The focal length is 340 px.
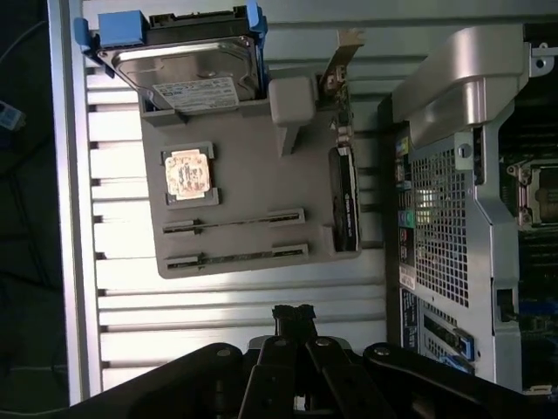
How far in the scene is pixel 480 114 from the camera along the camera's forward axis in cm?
20.8

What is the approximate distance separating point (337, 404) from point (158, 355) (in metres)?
0.348

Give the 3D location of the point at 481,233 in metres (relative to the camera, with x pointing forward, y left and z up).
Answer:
(0.211, -0.126, -0.012)

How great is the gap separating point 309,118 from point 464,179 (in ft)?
0.370

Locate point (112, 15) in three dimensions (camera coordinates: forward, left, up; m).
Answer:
(0.207, 0.101, 0.121)

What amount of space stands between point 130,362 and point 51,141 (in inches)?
44.22

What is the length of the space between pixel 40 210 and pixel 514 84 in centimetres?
138.5

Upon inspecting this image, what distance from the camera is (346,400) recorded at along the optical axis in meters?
0.077

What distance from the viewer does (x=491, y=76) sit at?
0.667 ft

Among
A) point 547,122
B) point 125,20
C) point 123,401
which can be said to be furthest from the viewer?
point 547,122

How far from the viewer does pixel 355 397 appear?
7.7 centimetres

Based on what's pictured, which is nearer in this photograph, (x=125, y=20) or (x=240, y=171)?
(x=125, y=20)

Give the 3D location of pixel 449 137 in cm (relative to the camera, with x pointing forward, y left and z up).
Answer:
(24.3, -12.2, 5.4)

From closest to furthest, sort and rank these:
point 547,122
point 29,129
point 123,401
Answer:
point 123,401 < point 547,122 < point 29,129

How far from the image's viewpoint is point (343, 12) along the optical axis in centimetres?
36.8

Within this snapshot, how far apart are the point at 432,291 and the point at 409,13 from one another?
29.4 centimetres

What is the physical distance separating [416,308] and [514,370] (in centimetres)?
15.1

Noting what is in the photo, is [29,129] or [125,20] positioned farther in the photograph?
[29,129]

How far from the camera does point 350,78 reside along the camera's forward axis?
0.369 m

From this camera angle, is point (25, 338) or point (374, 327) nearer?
point (374, 327)

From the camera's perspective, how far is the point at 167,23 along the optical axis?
213mm

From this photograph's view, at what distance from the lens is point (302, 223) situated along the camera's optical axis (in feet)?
1.119

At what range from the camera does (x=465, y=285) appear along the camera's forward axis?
233 mm
